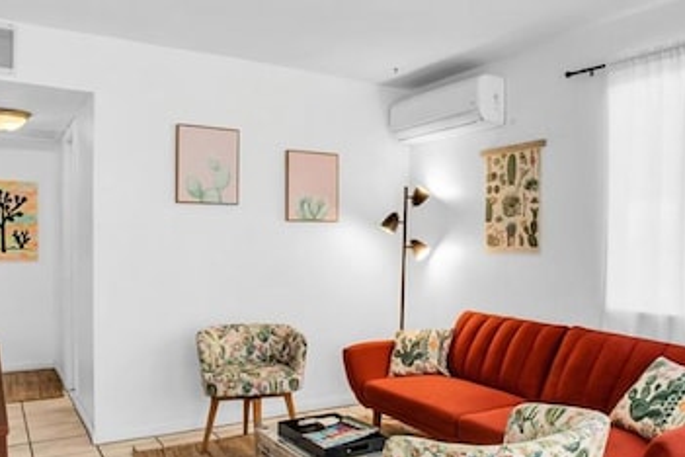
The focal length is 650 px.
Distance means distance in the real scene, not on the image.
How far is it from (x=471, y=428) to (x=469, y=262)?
179 centimetres

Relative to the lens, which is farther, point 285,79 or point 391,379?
point 285,79

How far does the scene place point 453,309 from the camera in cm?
481

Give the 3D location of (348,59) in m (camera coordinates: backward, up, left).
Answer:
(-4.59, 1.16, -0.05)

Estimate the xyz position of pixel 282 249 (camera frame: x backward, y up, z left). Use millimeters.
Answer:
(-4840, -162, 440)

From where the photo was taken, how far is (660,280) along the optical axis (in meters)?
3.33

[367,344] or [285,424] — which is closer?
[285,424]

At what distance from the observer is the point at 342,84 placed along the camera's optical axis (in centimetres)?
512

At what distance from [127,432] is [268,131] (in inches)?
89.9

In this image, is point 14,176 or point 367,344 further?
point 14,176

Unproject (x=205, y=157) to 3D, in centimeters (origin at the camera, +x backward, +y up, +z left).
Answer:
(-454, 48, 92)

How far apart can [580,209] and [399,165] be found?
1.84m

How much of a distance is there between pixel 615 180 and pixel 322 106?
2307mm

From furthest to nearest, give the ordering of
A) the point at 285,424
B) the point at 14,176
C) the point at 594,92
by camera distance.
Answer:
the point at 14,176 > the point at 594,92 > the point at 285,424

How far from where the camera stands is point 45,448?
407cm

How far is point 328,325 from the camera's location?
16.4ft

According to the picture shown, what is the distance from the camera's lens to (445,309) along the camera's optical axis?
16.0 feet

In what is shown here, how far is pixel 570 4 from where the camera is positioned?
3517mm

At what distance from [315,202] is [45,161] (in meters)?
3.09

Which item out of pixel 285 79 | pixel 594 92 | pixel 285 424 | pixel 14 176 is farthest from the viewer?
pixel 14 176

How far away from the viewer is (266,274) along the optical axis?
4774 millimetres

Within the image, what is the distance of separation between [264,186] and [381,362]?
155cm

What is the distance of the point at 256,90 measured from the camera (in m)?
4.75
